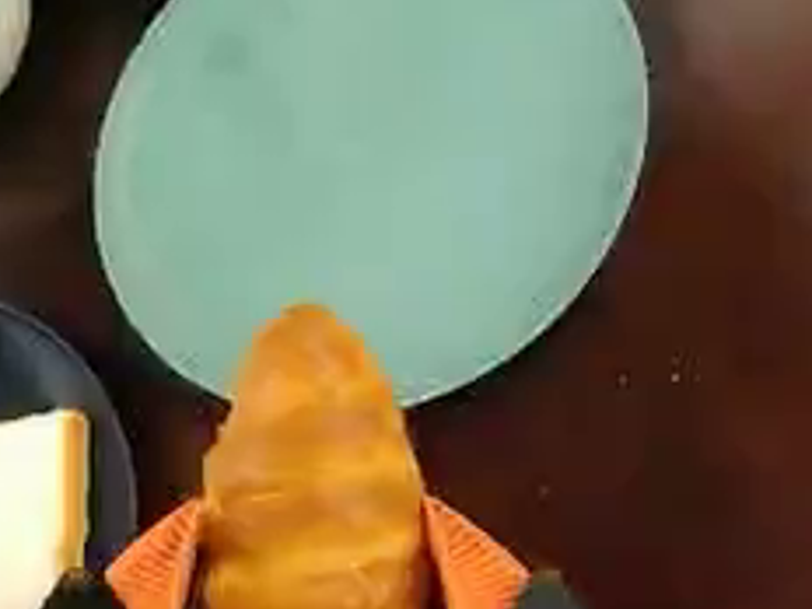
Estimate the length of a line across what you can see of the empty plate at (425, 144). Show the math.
True size ~ 25.5 cm
Opposite edges: (102, 127), (643, 157)
Size in the image = sqrt((643 - 102)**2 + (157 - 127)**2) = 542 px
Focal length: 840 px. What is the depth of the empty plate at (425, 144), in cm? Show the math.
Depth = focal length * true size / size in the image = 840 * 25.5 / 542 = 39.5 cm
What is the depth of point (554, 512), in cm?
33.0
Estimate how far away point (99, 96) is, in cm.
44.8
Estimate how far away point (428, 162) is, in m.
0.372
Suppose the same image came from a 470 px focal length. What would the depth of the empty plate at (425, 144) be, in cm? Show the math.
Depth = focal length * true size / size in the image = 470 * 25.5 / 542 = 22.1 cm
